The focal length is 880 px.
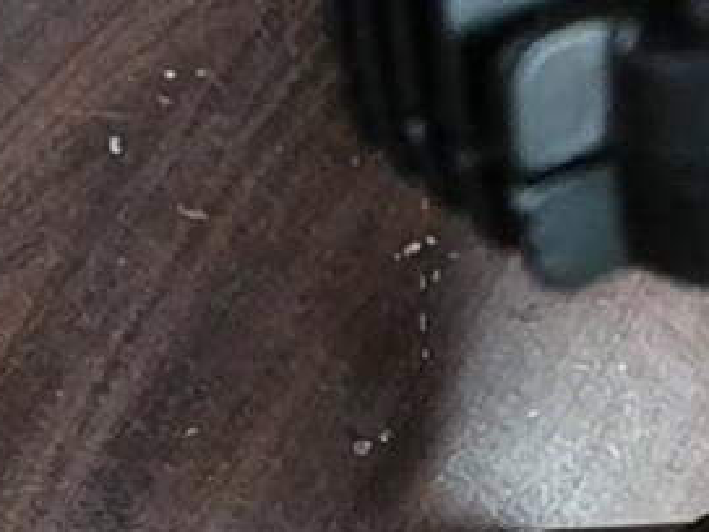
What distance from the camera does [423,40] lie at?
45 mm

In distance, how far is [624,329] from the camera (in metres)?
0.22

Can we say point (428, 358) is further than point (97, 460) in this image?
Yes

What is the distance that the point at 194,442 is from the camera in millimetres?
191

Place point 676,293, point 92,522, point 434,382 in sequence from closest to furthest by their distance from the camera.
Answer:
point 92,522, point 434,382, point 676,293

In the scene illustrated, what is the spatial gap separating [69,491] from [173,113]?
0.292 ft

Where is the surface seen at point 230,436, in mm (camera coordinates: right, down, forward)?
(-28, 38, 193)

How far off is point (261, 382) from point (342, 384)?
19mm

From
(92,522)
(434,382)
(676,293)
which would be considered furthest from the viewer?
(676,293)

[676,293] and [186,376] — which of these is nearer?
[186,376]

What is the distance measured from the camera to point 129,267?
19.6cm

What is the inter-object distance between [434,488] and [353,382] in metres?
0.03

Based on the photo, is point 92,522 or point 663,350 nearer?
point 92,522

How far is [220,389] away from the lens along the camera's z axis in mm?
195

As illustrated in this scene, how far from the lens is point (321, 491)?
0.641 feet

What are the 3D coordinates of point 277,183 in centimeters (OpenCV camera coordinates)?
(-1.8, -1.9, 20.8)

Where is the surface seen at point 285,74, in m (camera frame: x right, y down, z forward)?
(-0.018, -0.047, 0.213)

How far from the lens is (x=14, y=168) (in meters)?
0.19

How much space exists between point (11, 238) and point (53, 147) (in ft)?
0.07

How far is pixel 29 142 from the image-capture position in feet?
0.64

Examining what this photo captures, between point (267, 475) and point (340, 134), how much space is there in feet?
0.27

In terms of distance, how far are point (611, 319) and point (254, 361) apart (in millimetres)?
93

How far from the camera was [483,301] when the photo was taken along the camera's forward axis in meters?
0.21
